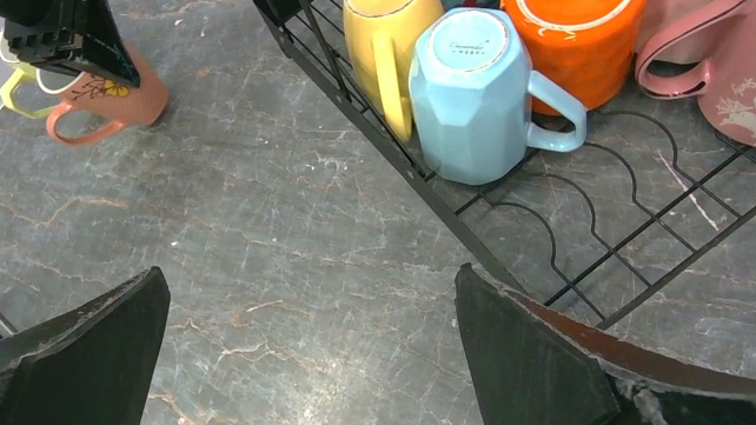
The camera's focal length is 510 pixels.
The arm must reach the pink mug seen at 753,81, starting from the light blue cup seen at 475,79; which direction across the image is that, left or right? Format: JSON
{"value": "right"}
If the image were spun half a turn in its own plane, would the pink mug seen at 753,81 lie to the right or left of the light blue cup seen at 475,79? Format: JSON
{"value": "left"}
